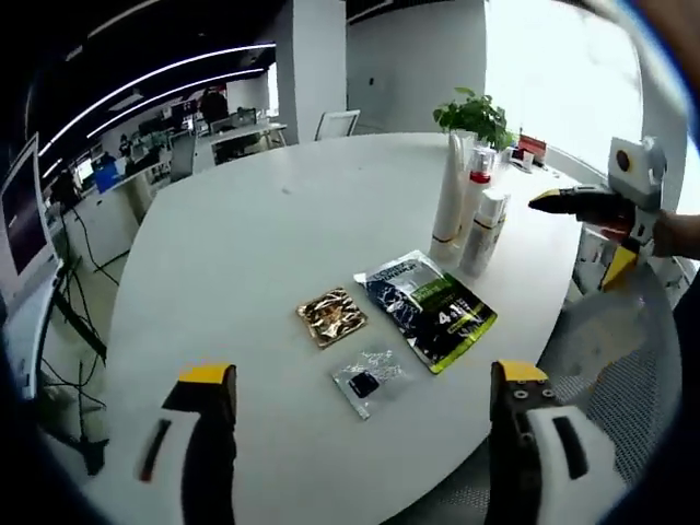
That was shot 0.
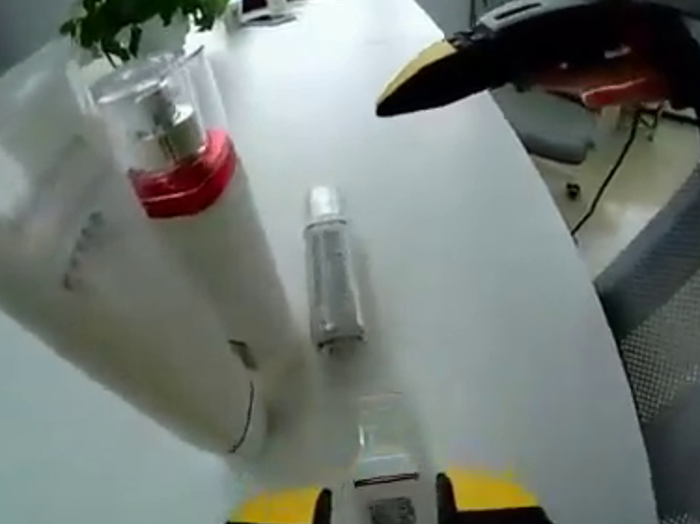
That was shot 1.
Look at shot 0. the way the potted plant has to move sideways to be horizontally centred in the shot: left.
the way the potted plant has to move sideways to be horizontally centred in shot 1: right.
